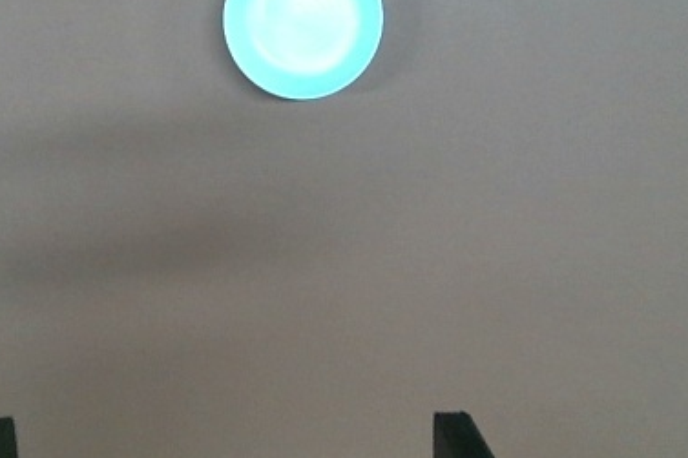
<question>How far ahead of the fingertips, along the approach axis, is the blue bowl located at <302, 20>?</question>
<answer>425mm in the pointing direction.</answer>
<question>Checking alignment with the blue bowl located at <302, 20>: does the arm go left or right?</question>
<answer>Right, as far as I can tell.</answer>
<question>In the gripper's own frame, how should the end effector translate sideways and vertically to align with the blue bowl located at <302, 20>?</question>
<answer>The gripper should go 38mm right and 131mm up.</answer>
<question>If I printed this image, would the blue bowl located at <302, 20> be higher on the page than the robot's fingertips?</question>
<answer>Yes.</answer>
